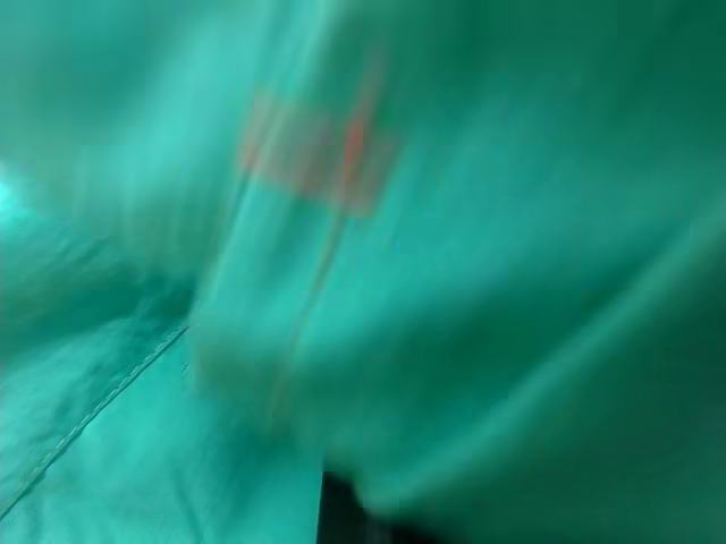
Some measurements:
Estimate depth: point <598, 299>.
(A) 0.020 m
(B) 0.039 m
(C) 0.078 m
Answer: C
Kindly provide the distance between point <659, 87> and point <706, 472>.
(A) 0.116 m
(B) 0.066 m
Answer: B
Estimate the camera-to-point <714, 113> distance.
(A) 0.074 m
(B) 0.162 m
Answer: A
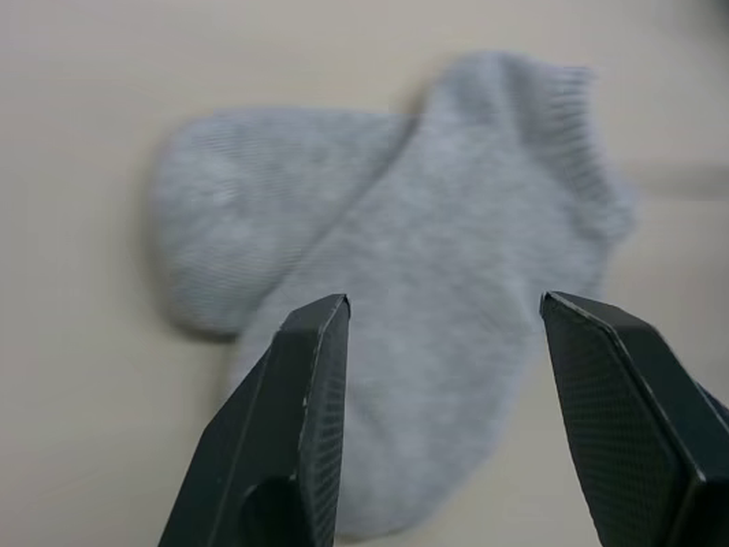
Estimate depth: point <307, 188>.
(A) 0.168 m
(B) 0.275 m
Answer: A
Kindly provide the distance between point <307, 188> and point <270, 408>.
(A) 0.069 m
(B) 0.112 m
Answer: B
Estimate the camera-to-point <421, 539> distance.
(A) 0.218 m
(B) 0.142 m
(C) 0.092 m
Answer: B
